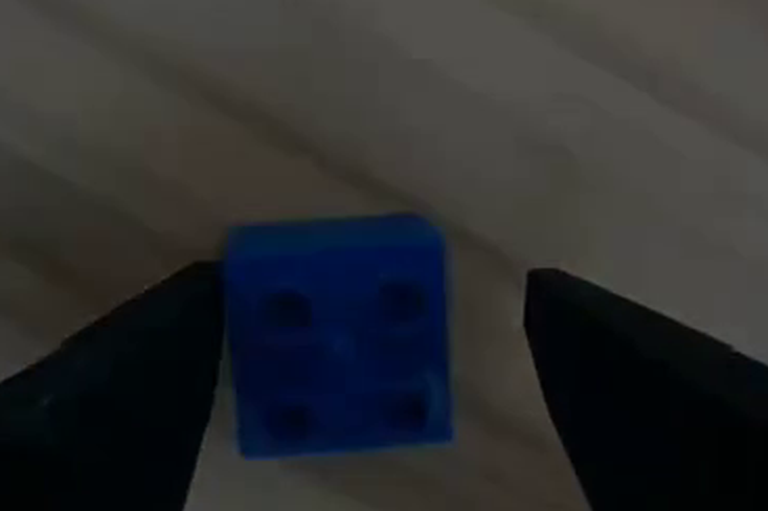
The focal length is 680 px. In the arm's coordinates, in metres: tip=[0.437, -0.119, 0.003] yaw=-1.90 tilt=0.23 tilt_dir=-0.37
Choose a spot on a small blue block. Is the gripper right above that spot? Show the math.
Small blue block: pixel (333, 281)
Where the gripper would land: (382, 287)
Error right in the image ≈ -0.009 m
Error up in the image ≈ 0.004 m
Image right, in the arm's axes = (cos(yaw), sin(yaw)) = (cos(-1.90), sin(-1.90)) = (-0.323, -0.946)
Image up, in the arm's axes = (-sin(yaw), cos(yaw)) = (0.946, -0.323)
Move = error right · image right + error up · image up = -0.009 · (-0.323, -0.946) + 0.004 · (0.946, -0.323) = (0.007, 0.007) m
Target = tip + move = (0.437, -0.119) + (0.007, 0.007) = (0.444, -0.112) m
Distance to move = √(0.007² + 0.007²) = 0.010 m
Lined up (within 0.02 m)? 0.010 < 0.02, so yes
